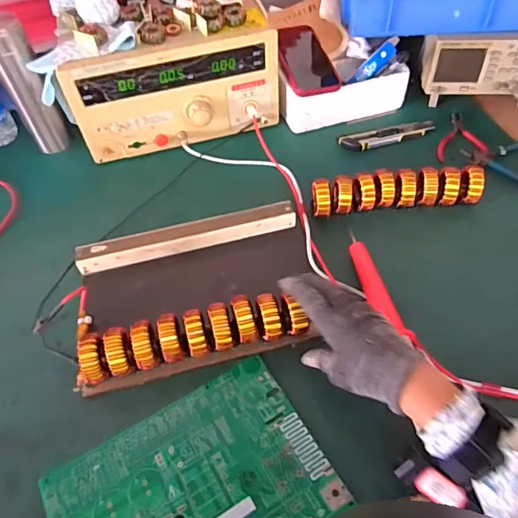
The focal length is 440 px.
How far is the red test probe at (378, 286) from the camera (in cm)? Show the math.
Opposite edges: (350, 232), (411, 342)
Actual span across the line of sight ≈ 15.6 cm
Apparent span = sqrt((411 - 350)^2 + (342 - 232)^2) = 126 px
Depth = focal length * actual span / apparent span = 440 * 15.6 / 126 = 54.5 cm
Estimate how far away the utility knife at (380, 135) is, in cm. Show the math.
Opposite edges: (340, 145), (435, 127)
Actual span across the line of sight ≈ 16.2 cm
Apparent span = sqrt((435 - 340)^2 + (145 - 127)^2) = 97 px
Depth = focal length * actual span / apparent span = 440 * 16.2 / 97 = 73.5 cm
